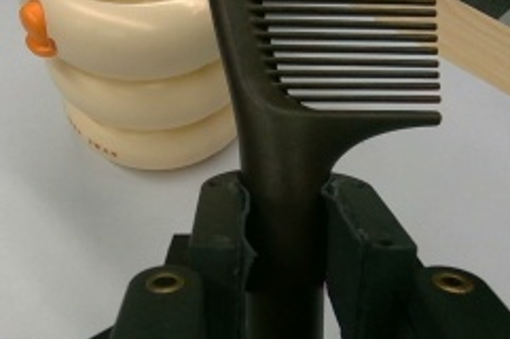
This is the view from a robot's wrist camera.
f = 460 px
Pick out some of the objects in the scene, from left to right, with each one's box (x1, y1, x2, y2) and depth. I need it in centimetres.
1. cream ceramic cup: [47, 59, 229, 131], 19.7 cm
2. cream ceramic cup: [66, 102, 235, 170], 22.4 cm

